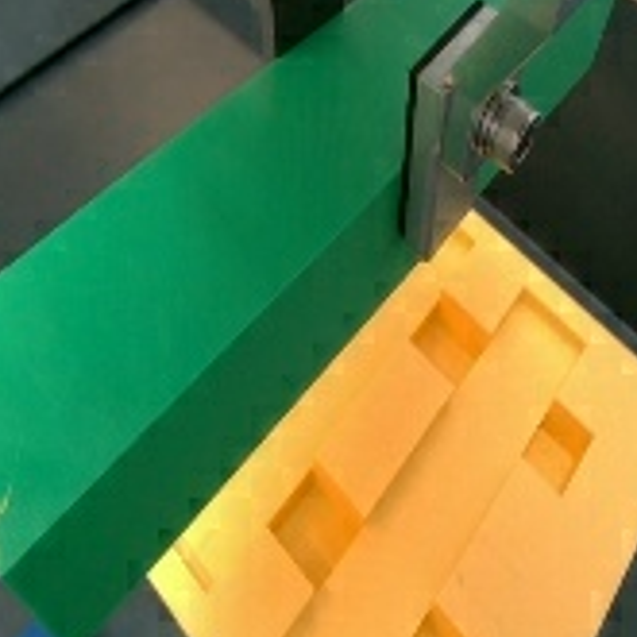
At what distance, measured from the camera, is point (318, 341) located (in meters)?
0.123

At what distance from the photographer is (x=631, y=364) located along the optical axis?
0.314 meters

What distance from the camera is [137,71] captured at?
0.466 m

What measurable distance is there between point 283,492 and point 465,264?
0.138 meters

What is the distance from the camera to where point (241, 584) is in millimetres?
265

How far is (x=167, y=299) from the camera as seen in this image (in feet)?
0.338

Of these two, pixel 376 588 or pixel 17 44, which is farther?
pixel 17 44

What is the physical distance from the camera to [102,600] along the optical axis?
106 mm

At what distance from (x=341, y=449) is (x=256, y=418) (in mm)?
179

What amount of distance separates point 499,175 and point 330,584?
245mm

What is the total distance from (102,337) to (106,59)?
423mm

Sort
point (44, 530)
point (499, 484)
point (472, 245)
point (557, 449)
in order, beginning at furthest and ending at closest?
point (472, 245)
point (557, 449)
point (499, 484)
point (44, 530)

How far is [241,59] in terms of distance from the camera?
47.5 cm

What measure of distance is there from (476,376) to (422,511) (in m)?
0.065

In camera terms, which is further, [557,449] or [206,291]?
[557,449]

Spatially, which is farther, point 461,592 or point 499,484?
point 499,484

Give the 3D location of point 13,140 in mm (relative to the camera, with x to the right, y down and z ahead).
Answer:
(-219, -96, 432)

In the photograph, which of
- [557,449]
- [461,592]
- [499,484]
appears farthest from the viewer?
[557,449]

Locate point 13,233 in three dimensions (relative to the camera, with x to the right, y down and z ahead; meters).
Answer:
(-0.201, -0.042, 0.399)

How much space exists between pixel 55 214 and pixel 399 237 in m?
0.340

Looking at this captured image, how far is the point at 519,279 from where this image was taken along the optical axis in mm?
334

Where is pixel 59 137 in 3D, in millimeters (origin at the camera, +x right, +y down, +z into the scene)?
(-188, -99, 436)

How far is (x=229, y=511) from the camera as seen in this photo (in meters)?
0.286
